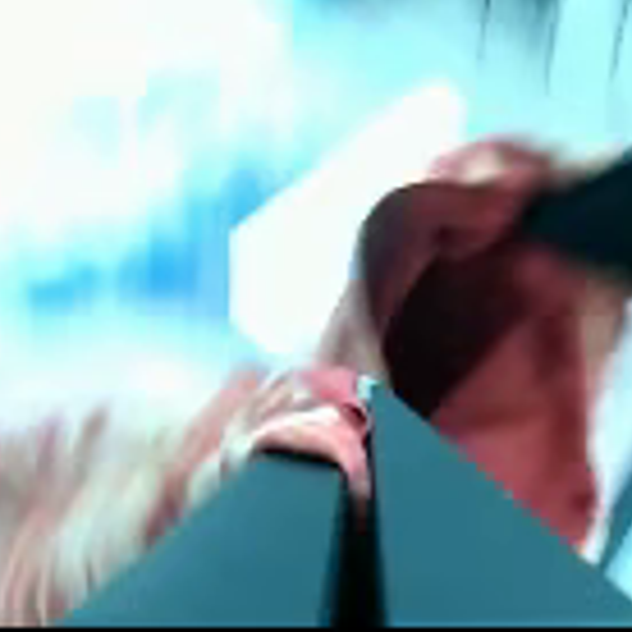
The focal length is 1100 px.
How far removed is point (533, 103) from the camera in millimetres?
1143

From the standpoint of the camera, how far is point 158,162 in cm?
92.7

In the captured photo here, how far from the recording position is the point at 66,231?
856 mm

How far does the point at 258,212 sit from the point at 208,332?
13.9 centimetres

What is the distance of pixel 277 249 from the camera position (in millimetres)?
916

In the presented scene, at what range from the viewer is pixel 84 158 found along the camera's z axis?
2.967 ft

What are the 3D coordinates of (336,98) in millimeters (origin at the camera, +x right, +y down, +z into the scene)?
(20, -210, 1051)

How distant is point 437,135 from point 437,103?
47 millimetres

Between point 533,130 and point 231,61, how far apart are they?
0.32 m

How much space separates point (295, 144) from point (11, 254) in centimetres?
29.2

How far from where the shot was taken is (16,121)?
0.90 meters

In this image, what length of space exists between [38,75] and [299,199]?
9.77 inches

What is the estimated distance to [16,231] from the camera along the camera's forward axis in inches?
33.06

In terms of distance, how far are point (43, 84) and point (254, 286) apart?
0.26 metres

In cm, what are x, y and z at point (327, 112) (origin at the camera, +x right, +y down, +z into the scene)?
(1.1, -19.3, 103.6)

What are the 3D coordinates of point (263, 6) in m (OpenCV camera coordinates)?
(-0.053, -0.314, 1.101)

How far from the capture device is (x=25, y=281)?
815mm

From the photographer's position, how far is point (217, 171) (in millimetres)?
944
